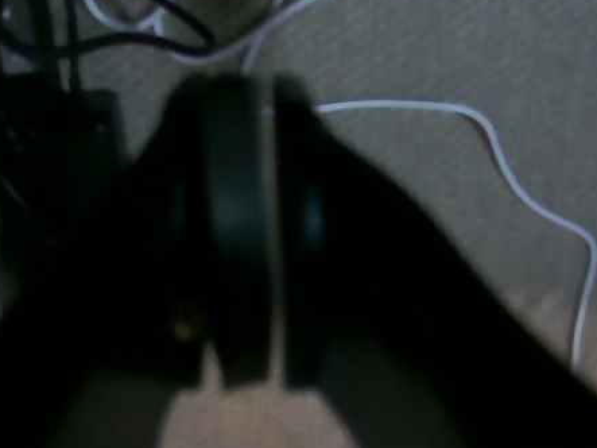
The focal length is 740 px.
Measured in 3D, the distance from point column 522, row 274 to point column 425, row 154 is 17cm.
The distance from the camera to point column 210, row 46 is 60cm.
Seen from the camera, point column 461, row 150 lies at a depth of 67cm.
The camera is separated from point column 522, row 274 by 74cm.
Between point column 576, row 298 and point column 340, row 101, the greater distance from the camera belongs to point column 576, row 298.
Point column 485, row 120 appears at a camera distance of 66cm.
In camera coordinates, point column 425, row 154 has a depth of 67cm.
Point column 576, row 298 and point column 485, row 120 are 23cm apart.
